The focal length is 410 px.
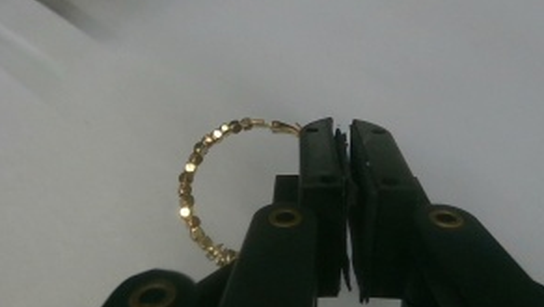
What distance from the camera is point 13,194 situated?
0.18 metres

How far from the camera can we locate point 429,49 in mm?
216

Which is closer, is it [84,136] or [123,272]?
[123,272]

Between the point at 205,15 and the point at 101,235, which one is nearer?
the point at 101,235

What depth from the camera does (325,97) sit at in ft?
0.67

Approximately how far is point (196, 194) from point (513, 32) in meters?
0.20

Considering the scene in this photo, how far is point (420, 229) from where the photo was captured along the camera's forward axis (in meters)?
0.07

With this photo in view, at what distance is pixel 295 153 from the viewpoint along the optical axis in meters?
0.19

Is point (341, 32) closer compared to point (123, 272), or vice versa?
point (123, 272)

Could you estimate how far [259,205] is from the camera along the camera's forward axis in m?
0.18

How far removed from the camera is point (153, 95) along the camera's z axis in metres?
0.20

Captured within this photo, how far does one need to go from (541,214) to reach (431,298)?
14.4 centimetres

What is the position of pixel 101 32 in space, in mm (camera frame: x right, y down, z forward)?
(-92, -66, 223)

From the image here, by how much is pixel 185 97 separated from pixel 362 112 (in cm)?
8.9

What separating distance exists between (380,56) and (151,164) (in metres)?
0.13

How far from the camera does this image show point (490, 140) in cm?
19.1

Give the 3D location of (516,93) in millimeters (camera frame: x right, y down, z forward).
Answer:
(129, -31, 203)

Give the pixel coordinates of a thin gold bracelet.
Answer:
(189, 177)
